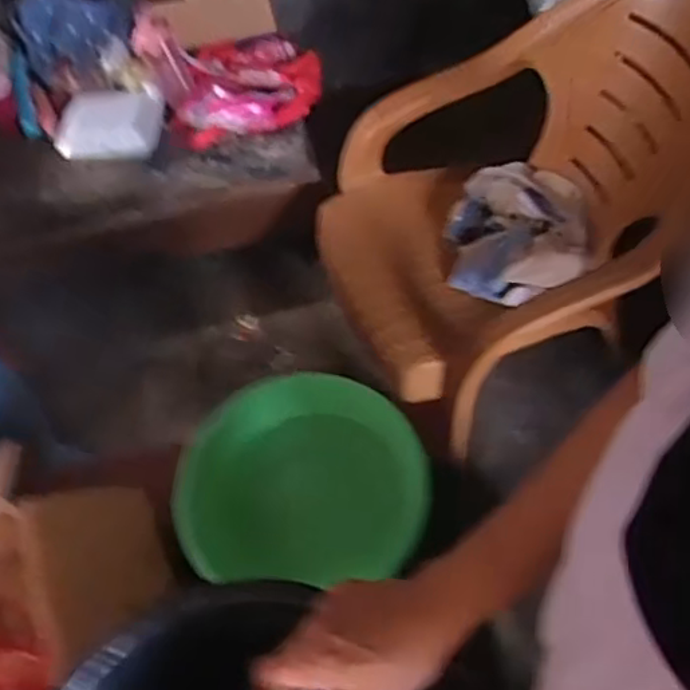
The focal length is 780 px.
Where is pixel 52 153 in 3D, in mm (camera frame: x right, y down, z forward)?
(-556, -368, 1539)

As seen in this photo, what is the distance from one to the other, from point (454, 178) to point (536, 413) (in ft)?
1.667

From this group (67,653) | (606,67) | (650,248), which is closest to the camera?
(67,653)

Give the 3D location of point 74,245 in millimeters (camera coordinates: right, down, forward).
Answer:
(-546, -202, 1628)

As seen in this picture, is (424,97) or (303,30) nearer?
(424,97)

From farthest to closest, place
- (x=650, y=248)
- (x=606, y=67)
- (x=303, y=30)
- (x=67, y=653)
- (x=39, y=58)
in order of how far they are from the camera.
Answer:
1. (x=303, y=30)
2. (x=39, y=58)
3. (x=606, y=67)
4. (x=650, y=248)
5. (x=67, y=653)

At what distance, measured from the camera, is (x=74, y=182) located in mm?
1556

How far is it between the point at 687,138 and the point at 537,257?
306 millimetres

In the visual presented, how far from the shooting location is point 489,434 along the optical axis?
1.573m

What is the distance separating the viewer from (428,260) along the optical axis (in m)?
1.465

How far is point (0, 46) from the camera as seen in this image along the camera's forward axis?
1611 mm

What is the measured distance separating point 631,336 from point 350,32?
1112mm

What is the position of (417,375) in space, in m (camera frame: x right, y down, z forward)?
(0.123, 0.051, 1.292)

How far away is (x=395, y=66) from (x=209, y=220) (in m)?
0.824

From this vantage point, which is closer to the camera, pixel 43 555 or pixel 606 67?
pixel 43 555

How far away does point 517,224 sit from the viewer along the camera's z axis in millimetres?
1442

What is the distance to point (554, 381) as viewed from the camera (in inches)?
62.91

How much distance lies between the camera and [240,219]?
65.87 inches

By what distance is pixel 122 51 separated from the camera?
1.575 meters

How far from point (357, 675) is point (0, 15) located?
1721 millimetres

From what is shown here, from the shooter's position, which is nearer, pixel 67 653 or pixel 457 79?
pixel 67 653

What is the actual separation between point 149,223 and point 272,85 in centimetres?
38.2

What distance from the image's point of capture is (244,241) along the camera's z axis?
175.0 cm
